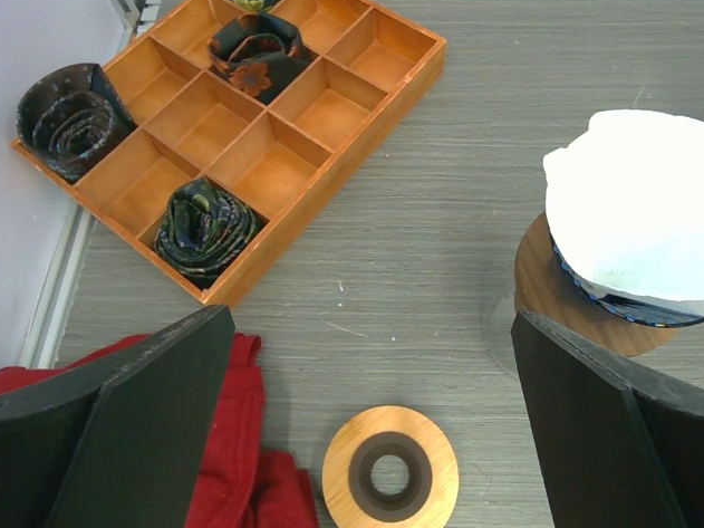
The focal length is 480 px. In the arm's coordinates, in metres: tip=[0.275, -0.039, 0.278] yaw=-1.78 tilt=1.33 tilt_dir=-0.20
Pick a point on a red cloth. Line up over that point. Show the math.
Red cloth: at (253, 488)
Going straight down, the gripper lands at: (377, 425)
Offset right in the image: about -0.090 m
Offset up in the image: about -0.044 m
Image right, in the arm's axes = (cos(yaw), sin(yaw)) = (cos(-1.78), sin(-1.78)) = (-0.208, -0.978)
Image up, in the arm's axes = (-sin(yaw), cos(yaw)) = (0.978, -0.208)
Move = offset right * image right + offset up * image up = -0.090 * (-0.208, -0.978) + (-0.044) * (0.978, -0.208) = (-0.024, 0.097) m
Target = tip + move = (0.275, -0.039) + (-0.024, 0.097) = (0.251, 0.058) m
Distance to move = sqrt((-0.024)^2 + 0.097^2) = 0.100 m
Lined up to begin with (within 0.02 m)? 0.100 >= 0.02, so no
